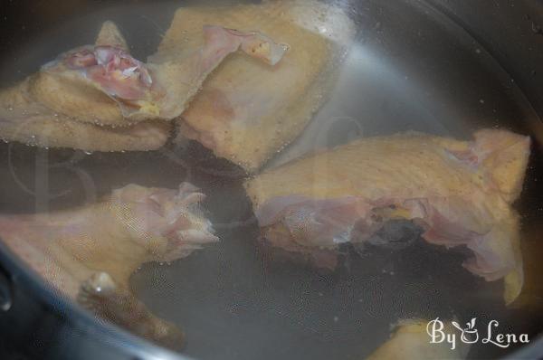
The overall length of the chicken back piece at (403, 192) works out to 14 centimeters.
